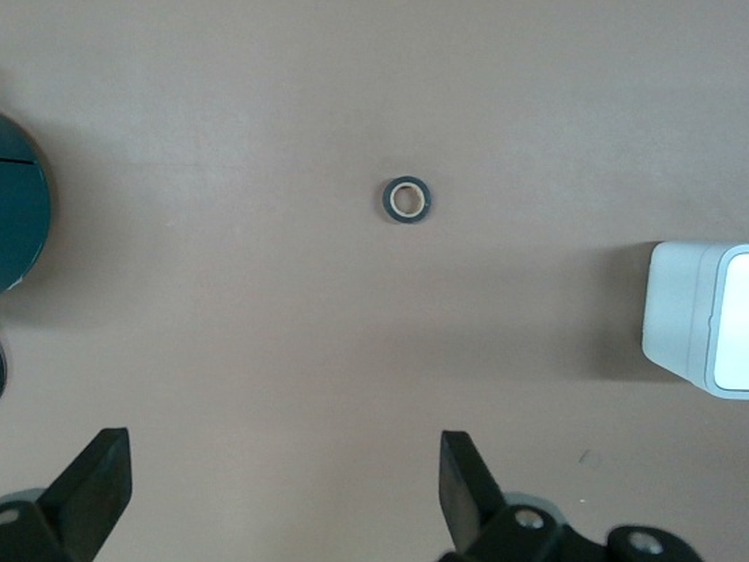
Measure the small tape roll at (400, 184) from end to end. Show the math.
True span ≈ 5.5 cm
Opposite edges: (382, 199), (430, 199)
Span in the image = 430 − 382 = 48 px
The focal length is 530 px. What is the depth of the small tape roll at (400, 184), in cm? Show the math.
Distance = focal length × true span / span in the image = 530 × 5.5 / 48 = 60.7 cm
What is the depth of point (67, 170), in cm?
60.9
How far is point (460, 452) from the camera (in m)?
0.134
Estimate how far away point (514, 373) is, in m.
0.628
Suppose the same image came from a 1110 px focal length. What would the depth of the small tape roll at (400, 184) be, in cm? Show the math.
Distance = focal length × true span / span in the image = 1110 × 5.5 / 48 = 127.2 cm
